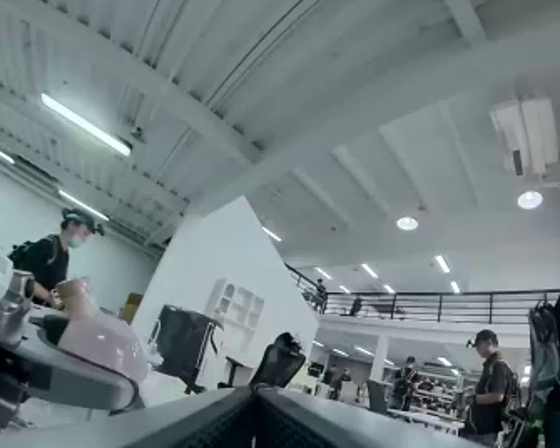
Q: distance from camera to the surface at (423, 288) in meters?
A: 7.31 m
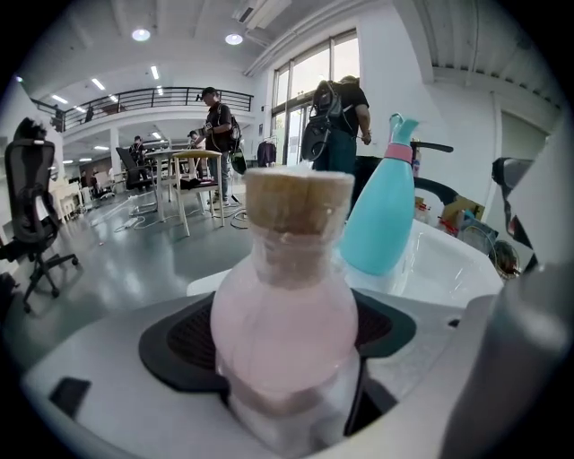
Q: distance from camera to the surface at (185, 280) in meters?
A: 0.63 m
